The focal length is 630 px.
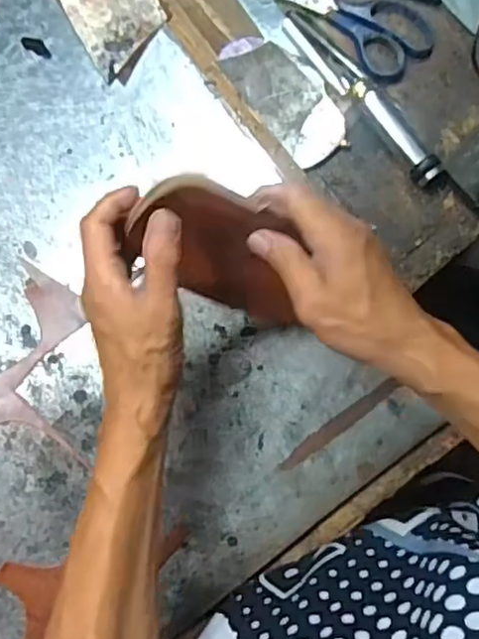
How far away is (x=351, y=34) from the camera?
0.551 m

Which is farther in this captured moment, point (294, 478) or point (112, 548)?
point (294, 478)

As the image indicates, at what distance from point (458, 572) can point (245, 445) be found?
0.200 m

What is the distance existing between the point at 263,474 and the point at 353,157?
0.912 ft

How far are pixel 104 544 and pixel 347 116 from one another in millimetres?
391

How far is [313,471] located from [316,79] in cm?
33.1

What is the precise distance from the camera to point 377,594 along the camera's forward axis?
373 millimetres

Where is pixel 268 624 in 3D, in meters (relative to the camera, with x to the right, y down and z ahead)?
(0.018, 0.181, 0.381)

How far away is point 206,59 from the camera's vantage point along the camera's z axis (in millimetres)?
530

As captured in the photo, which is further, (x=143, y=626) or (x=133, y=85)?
(x=133, y=85)

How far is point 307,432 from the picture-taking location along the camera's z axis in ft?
1.612

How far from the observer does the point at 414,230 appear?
1.772 ft

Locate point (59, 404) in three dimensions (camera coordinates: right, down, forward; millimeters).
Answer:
(-138, 65, 501)

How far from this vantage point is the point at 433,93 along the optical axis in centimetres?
55.4

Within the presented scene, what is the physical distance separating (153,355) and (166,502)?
161 mm

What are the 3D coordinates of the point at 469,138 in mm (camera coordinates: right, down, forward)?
(203, -160, 544)

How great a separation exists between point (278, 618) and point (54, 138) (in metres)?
0.394

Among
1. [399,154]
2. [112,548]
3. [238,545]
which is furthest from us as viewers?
[399,154]

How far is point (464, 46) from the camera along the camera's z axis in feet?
1.819

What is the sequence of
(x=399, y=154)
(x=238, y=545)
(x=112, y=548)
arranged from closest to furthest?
(x=112, y=548)
(x=238, y=545)
(x=399, y=154)

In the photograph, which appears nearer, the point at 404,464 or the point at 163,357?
the point at 163,357

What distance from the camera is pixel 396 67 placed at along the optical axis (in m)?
0.549

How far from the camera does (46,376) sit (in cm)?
50.4
